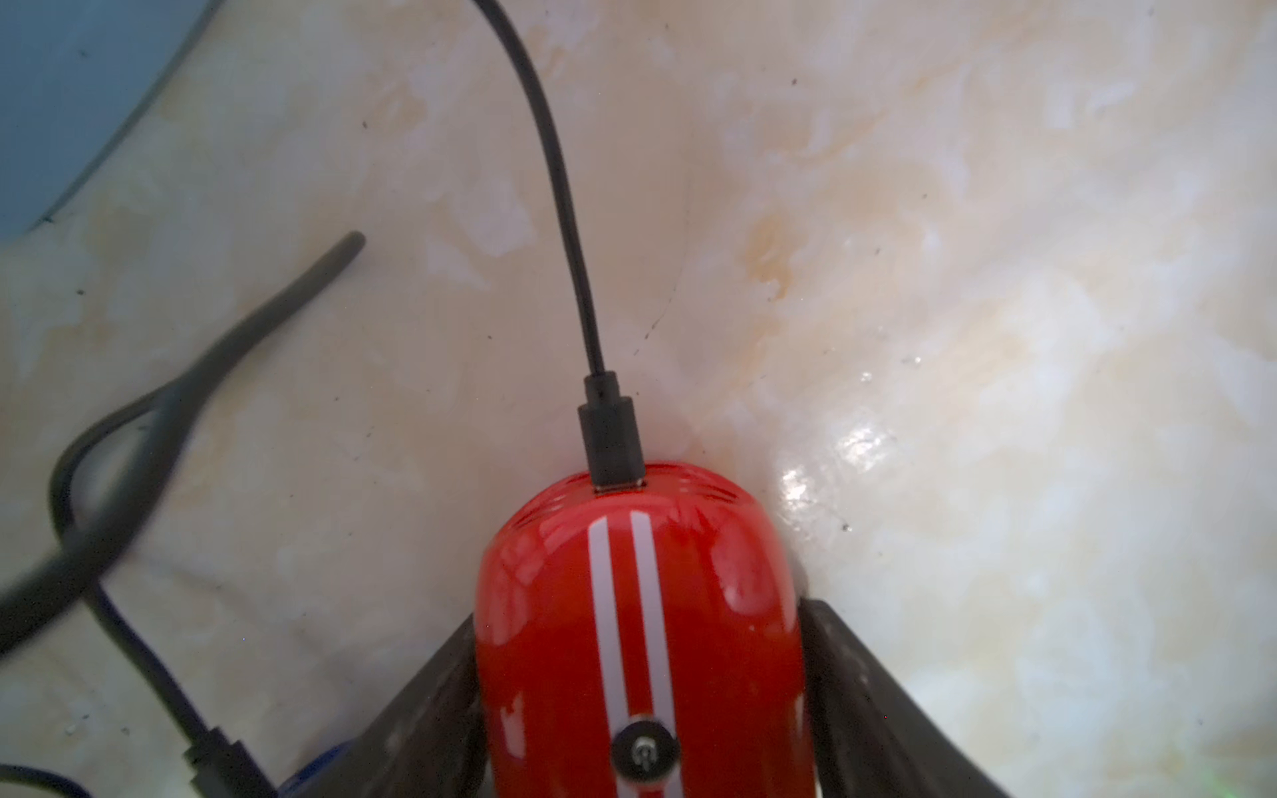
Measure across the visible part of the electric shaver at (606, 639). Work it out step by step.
Real size ≈ 5.2 cm
Opposite edges: (477, 650), (798, 625)
Size in pixels = √((798 − 477)² + (650 − 625)²) = 322 px
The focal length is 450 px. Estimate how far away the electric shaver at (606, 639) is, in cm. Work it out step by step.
Distance = focal length × real size / size in pixels = 450 × 5.2 / 322 = 7.3 cm
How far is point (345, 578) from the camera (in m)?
0.099
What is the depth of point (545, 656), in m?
0.068
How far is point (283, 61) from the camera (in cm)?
8.7
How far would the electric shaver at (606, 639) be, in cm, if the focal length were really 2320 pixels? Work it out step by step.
Distance = focal length × real size / size in pixels = 2320 × 5.2 / 322 = 37.5 cm
